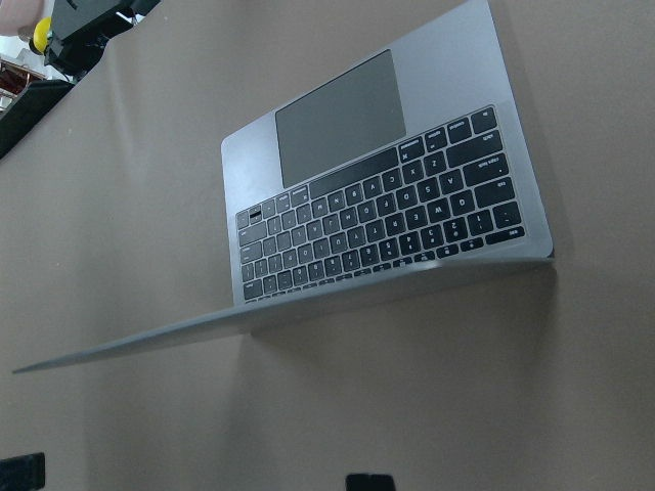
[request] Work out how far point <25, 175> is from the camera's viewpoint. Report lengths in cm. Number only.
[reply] 87
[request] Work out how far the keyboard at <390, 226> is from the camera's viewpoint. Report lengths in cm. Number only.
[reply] 38
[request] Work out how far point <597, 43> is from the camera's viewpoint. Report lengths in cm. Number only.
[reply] 32
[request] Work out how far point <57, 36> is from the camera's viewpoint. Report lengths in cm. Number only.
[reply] 78
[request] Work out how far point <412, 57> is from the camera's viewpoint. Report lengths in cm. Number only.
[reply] 39
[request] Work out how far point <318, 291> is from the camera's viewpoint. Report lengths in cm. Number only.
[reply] 26
